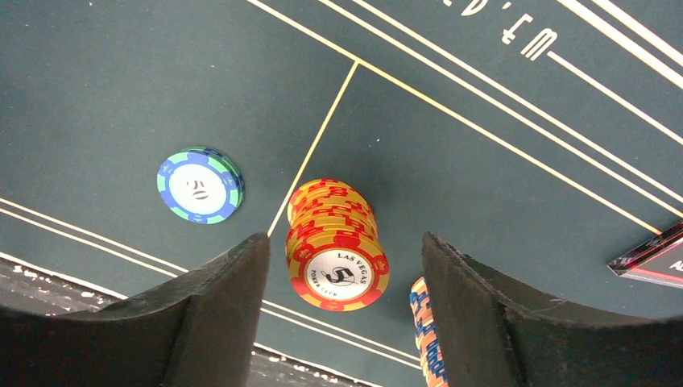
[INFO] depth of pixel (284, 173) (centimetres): 17.3
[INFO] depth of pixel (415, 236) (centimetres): 18.9
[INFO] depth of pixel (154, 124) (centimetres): 16.2
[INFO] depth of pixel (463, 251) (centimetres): 19.3
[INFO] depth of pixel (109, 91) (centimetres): 15.5
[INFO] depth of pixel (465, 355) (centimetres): 9.5
